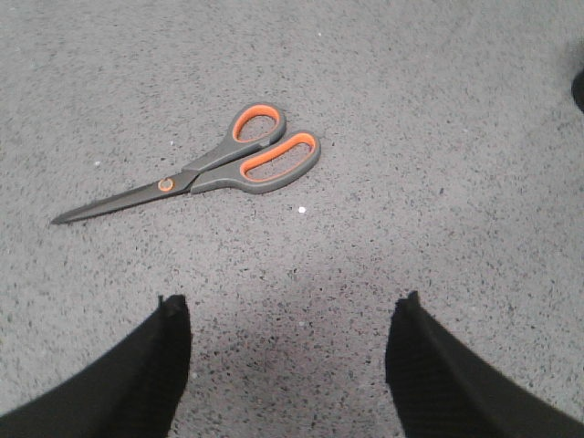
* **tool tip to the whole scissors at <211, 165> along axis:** 23 centimetres
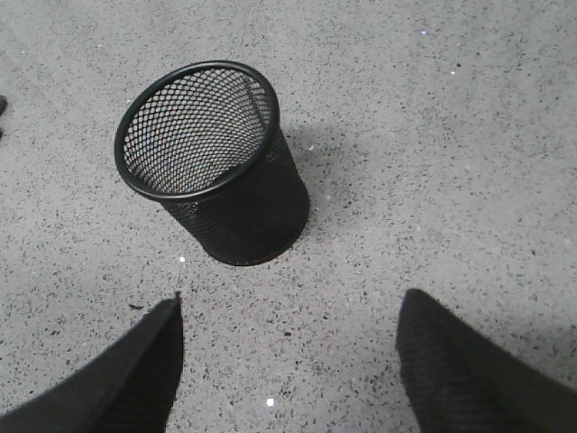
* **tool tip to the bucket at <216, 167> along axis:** 20 centimetres
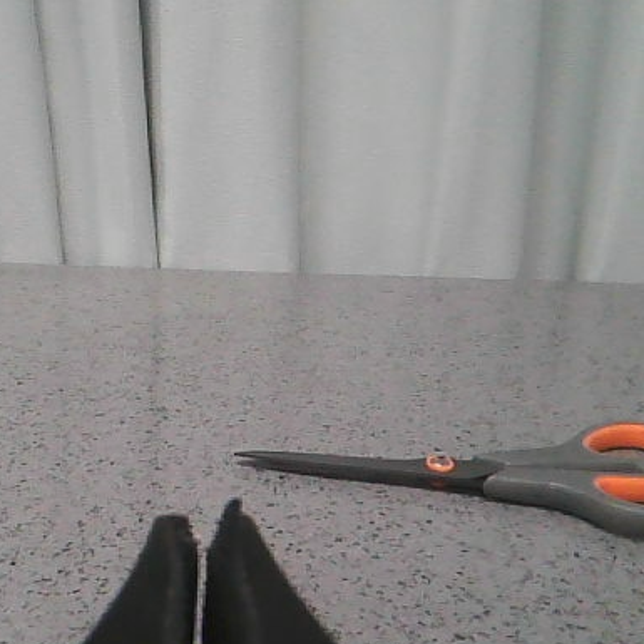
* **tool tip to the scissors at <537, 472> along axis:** 18 centimetres
